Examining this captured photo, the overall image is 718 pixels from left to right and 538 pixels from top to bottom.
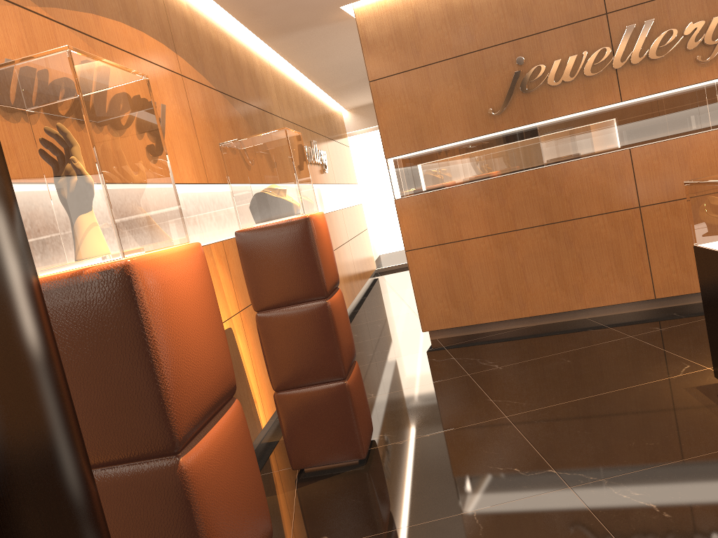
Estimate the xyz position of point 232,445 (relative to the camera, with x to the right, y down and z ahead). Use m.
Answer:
(-0.36, 0.50, 1.76)

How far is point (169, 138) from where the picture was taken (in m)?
3.79

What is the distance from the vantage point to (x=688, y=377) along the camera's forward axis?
387 centimetres

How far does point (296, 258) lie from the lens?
11.5 ft

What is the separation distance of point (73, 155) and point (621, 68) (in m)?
5.01

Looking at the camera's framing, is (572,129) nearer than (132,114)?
No

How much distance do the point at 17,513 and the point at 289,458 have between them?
359 centimetres

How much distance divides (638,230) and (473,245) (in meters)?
1.44

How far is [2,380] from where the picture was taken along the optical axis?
287mm

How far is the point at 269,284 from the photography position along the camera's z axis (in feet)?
11.7

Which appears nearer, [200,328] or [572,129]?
[200,328]

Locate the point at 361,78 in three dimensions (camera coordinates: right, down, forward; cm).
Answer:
(4, -289, 945)

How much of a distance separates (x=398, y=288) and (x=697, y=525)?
7653 millimetres

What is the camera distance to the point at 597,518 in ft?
8.57

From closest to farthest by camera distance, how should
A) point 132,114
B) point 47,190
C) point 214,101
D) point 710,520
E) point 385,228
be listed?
point 47,190 → point 132,114 → point 710,520 → point 214,101 → point 385,228

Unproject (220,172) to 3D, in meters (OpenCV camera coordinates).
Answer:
(-1.02, -0.71, 4.58)

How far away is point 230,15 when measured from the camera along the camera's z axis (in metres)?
5.51

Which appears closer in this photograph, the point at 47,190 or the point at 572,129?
the point at 47,190

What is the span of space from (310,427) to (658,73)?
4.10 m

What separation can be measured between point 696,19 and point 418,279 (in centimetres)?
322

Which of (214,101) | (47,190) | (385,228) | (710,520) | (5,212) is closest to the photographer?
(5,212)

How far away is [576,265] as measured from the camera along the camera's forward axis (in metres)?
5.66

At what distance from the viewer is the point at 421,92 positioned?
582 cm
